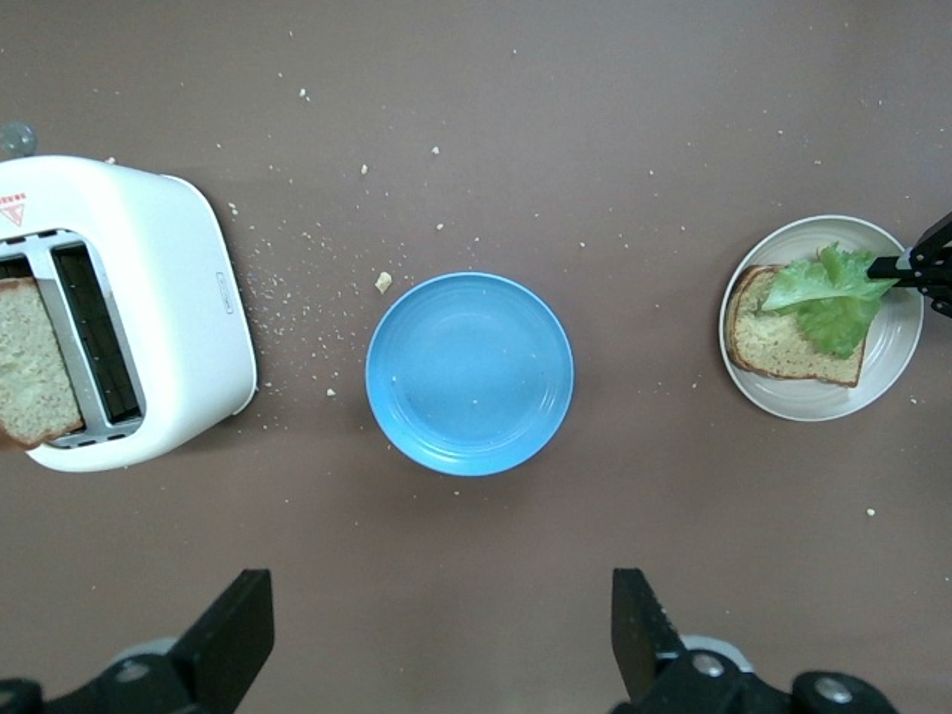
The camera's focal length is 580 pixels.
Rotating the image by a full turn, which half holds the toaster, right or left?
left
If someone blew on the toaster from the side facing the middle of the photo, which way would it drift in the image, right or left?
left
